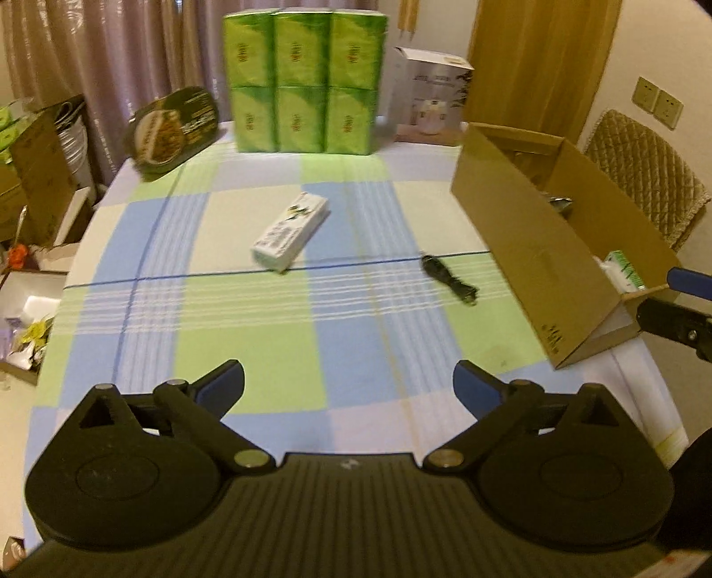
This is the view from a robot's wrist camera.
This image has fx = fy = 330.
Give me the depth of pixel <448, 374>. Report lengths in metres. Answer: about 0.312 m
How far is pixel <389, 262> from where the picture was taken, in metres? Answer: about 0.407 m
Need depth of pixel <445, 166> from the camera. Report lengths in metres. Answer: about 0.577 m
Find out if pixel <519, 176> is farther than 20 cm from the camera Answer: yes
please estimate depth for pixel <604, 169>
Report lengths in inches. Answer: about 27.8 in
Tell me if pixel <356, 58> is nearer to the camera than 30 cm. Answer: no
